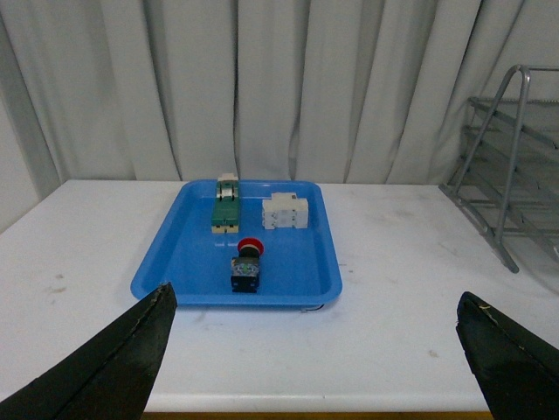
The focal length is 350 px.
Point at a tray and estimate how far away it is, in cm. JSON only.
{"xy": [192, 254], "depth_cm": 53.4}
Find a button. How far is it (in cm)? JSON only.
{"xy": [246, 267], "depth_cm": 46.0}
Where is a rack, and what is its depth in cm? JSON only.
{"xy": [511, 175], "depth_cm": 50.9}
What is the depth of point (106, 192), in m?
0.705
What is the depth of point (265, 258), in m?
0.531
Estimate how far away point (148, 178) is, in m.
0.736
